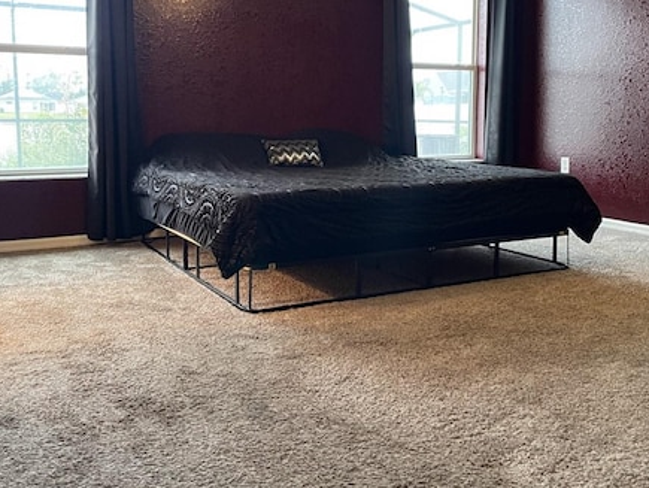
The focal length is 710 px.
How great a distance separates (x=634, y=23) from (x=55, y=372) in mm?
4412

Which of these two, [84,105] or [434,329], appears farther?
[84,105]

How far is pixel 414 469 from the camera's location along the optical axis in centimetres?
172

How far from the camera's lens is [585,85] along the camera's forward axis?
533cm

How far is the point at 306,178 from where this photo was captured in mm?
3846

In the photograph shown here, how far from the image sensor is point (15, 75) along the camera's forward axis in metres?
4.45

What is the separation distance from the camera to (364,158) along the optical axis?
4993 mm

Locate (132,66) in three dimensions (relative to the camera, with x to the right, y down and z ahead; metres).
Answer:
(-1.21, -1.12, 4.45)

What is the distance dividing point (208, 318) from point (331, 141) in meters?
2.38

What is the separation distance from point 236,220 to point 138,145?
6.23ft

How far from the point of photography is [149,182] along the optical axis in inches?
161

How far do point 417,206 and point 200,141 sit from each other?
1.87 metres

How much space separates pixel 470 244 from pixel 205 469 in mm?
2070

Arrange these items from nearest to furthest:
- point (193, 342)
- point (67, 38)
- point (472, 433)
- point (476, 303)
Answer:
point (472, 433), point (193, 342), point (476, 303), point (67, 38)

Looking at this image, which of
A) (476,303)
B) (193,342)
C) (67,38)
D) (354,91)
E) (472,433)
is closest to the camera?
(472,433)

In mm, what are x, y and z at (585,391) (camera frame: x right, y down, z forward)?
(798, 450, 2170)

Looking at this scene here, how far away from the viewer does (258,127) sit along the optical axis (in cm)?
501

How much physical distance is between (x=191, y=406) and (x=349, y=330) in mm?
862

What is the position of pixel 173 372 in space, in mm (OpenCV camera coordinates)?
(-490, 417, 2368)

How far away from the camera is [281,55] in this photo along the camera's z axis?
16.4ft

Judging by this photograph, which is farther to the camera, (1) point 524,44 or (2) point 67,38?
(1) point 524,44

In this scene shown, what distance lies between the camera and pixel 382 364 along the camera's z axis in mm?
2414
